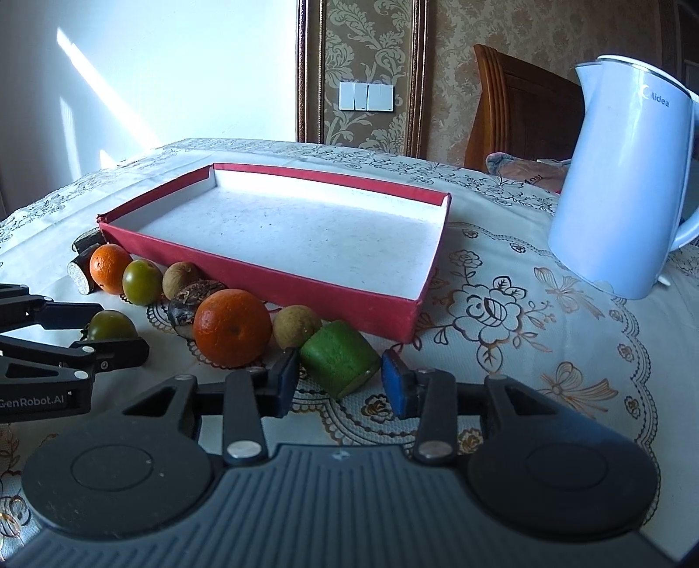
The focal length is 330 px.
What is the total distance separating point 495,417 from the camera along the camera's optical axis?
0.066 metres

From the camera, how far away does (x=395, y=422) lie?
0.486 ft

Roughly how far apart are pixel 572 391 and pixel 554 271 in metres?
0.142

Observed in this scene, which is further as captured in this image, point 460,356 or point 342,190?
point 342,190

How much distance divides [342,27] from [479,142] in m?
0.616

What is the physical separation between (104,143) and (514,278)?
115.5cm

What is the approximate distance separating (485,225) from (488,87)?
89.0cm

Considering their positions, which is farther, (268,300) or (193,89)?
(193,89)

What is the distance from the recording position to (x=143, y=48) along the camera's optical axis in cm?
66.9

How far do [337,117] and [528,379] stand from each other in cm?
92.2

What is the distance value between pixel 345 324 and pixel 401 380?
5.0 cm

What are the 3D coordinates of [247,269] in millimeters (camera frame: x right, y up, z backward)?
(-59, 5, -202)

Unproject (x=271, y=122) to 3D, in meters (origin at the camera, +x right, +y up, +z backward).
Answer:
(-0.213, 0.479, -0.906)

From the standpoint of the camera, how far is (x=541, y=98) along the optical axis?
0.958 meters

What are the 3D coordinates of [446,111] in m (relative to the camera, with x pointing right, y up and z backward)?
(0.379, 0.594, -1.012)

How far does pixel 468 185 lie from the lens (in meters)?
0.454

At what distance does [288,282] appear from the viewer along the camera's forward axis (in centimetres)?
19.4

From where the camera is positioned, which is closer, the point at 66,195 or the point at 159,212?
the point at 159,212

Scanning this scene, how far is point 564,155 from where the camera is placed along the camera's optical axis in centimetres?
108.3

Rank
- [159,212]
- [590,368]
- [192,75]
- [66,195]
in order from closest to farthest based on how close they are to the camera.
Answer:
1. [590,368]
2. [159,212]
3. [66,195]
4. [192,75]

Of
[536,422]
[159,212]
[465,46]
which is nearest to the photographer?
[536,422]

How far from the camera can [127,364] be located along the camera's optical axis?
0.509ft

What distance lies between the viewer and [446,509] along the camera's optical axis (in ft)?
0.132
